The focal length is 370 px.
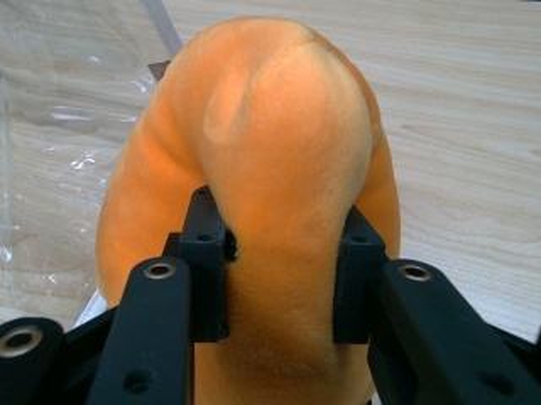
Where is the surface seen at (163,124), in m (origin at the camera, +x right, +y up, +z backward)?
(-0.031, 0.023, -0.103)

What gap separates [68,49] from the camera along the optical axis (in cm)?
34.0

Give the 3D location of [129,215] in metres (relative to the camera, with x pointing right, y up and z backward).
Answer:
(-0.048, -0.004, -0.120)

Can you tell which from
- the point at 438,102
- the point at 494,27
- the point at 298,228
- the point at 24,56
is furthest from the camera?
the point at 24,56

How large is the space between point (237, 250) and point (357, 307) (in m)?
0.029

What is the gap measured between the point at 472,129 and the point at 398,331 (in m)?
0.229

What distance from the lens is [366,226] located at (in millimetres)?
85

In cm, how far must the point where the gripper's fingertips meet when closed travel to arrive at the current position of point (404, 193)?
14.3

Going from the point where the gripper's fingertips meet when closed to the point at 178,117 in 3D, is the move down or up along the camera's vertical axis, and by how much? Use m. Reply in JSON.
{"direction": "up", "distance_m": 0.032}

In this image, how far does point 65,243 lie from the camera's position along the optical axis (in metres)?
0.219

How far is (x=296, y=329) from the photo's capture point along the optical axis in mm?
81

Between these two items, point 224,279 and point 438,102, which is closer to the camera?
point 224,279

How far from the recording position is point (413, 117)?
26.4 cm

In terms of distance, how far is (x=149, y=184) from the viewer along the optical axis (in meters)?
0.112

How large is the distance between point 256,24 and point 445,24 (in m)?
0.297

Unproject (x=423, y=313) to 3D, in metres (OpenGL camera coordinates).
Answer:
(0.025, -0.019, -0.064)

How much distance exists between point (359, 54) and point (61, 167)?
24.9 cm

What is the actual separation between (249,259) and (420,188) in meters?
0.179

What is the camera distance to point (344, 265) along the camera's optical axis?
0.258 ft

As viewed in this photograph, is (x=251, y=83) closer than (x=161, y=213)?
Yes

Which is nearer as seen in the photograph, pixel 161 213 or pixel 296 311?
pixel 296 311

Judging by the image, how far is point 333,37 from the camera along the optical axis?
32.1 centimetres

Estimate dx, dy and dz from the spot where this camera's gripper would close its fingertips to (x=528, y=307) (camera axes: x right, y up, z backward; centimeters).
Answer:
(12.6, -4.2, -7.6)

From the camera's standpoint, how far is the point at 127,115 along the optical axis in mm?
282

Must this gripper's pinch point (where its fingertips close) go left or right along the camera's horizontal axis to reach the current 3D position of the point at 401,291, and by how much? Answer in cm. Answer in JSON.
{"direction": "right", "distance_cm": 2.6}

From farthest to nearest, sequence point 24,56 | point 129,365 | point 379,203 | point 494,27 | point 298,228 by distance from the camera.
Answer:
point 24,56
point 494,27
point 379,203
point 298,228
point 129,365

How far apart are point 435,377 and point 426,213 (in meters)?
0.180
